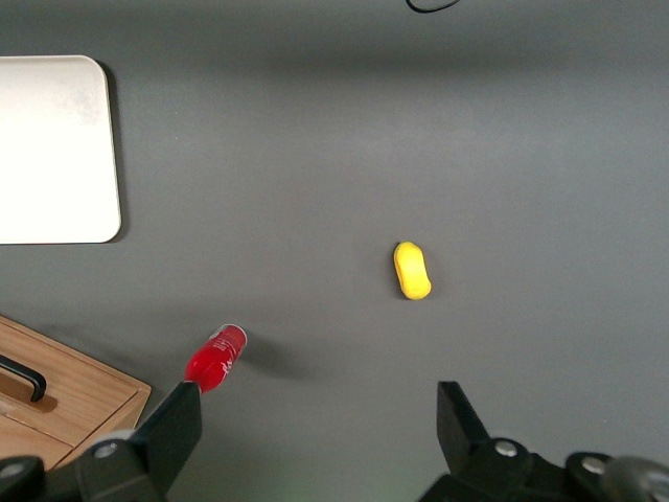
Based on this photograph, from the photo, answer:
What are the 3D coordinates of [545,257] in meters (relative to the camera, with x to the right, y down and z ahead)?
(0.317, 0.010, 0.617)

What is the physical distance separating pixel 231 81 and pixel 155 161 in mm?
164

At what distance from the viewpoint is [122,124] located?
588mm

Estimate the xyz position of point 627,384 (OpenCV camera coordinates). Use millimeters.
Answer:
(470, 217, 650)

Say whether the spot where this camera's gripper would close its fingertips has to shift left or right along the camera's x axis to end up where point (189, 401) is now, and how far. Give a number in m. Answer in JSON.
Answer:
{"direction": "left", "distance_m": 0.040}

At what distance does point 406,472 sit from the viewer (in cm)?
67.7

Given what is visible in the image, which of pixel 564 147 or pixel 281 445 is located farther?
pixel 281 445

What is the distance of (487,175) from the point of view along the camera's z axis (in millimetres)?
598

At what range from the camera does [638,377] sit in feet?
2.125

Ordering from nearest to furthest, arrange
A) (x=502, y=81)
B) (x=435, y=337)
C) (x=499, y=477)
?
(x=499, y=477)
(x=502, y=81)
(x=435, y=337)

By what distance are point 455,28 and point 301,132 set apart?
0.859ft

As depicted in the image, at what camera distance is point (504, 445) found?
9.5 centimetres

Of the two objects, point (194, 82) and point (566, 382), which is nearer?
point (194, 82)

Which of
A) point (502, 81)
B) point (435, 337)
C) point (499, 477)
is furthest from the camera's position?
point (435, 337)

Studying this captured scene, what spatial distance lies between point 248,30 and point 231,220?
0.271 metres

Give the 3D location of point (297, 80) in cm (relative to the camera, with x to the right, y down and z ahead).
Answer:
(-6.0, -24.7, 57.8)

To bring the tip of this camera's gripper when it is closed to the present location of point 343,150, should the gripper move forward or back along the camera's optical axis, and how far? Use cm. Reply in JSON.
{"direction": "forward", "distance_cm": 43.8}

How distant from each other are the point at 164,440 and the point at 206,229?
1.730ft

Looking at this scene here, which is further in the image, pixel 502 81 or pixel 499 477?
pixel 502 81

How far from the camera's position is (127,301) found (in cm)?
63.2

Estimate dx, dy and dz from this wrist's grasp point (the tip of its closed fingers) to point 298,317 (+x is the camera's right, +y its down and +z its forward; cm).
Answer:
(-5.4, 5.0, 47.9)

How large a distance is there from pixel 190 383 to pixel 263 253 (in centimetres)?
48.5

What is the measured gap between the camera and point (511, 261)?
0.618m

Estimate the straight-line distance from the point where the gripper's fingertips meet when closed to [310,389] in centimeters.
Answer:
52.8

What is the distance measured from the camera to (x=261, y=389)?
65.4 centimetres

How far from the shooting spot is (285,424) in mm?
663

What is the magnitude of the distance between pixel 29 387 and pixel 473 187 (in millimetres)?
675
